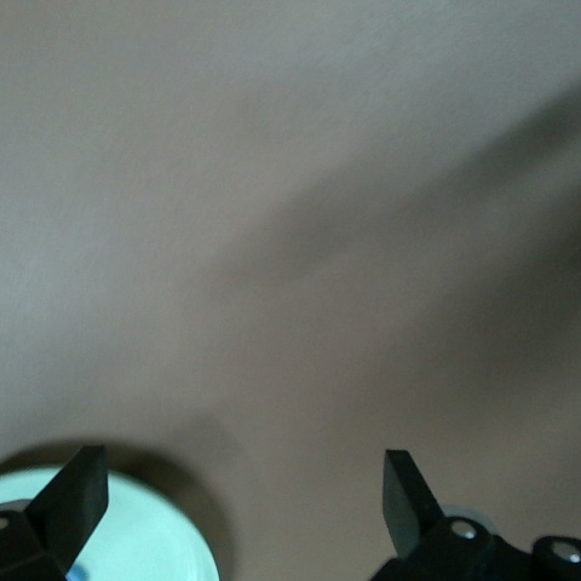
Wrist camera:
Centering the claw on the green plate located at x=145, y=542 means moving it 7.9 cm to the left and 11.9 cm down.
For the fingertips to be even with the green plate located at x=145, y=542, the arm must advance 14.3 cm.
